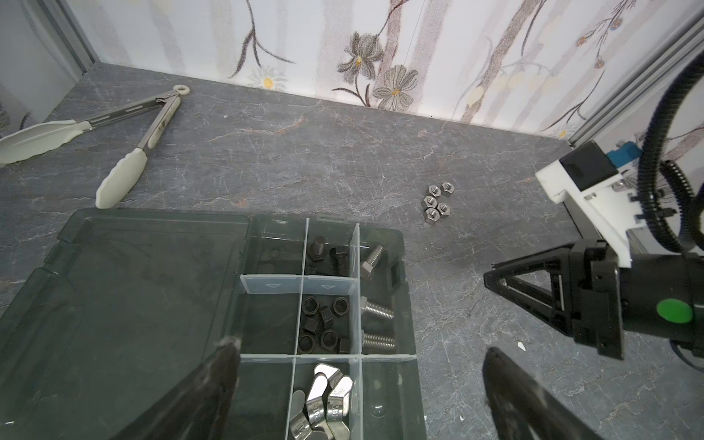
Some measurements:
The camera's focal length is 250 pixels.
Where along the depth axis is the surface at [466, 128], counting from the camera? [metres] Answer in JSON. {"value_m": 0.615}
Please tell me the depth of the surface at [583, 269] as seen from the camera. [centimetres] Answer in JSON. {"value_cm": 19.4}
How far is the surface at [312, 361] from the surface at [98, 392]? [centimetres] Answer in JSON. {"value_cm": 19.6}
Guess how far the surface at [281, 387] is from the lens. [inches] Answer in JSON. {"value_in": 10.3}
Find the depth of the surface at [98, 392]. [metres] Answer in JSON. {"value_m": 0.228}
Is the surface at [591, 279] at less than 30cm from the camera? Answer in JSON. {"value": true}
